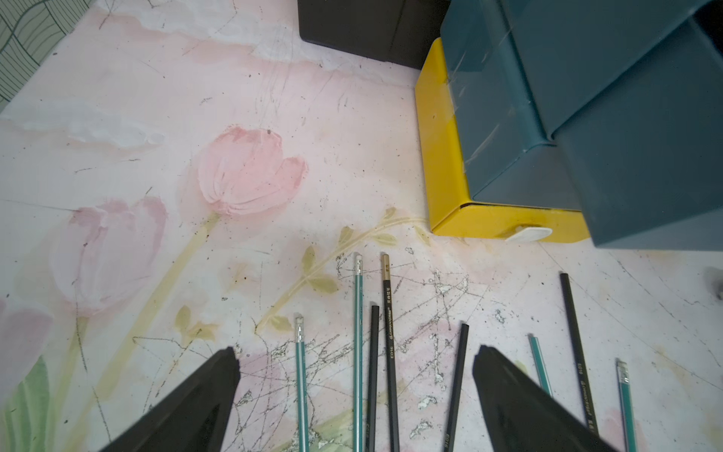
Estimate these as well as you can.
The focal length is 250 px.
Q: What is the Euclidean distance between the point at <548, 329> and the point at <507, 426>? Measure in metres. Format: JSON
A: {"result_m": 0.249}
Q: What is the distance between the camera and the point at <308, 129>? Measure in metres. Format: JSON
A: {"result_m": 0.312}
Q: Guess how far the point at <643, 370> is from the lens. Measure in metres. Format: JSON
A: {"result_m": 0.270}
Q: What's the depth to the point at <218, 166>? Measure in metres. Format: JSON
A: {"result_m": 0.274}
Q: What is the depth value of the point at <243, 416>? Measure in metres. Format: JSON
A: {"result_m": 0.200}
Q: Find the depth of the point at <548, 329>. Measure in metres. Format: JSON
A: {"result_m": 0.269}
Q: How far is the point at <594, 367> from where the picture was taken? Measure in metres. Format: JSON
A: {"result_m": 0.262}
